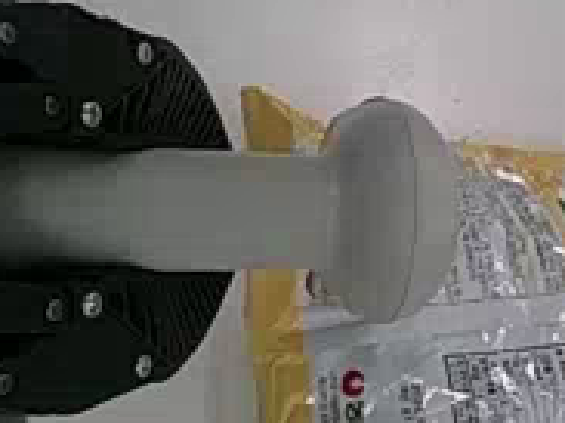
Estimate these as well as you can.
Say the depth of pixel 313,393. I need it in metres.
0.242 metres

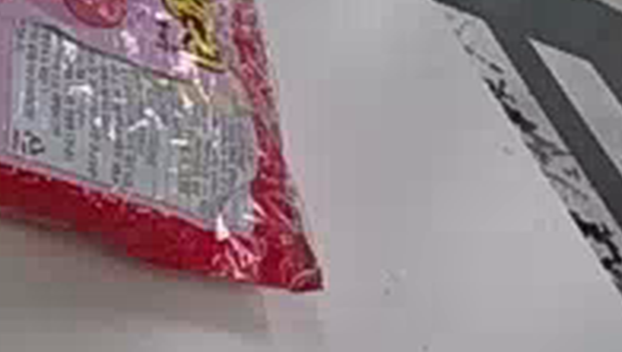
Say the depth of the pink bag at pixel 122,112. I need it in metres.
0.240 metres

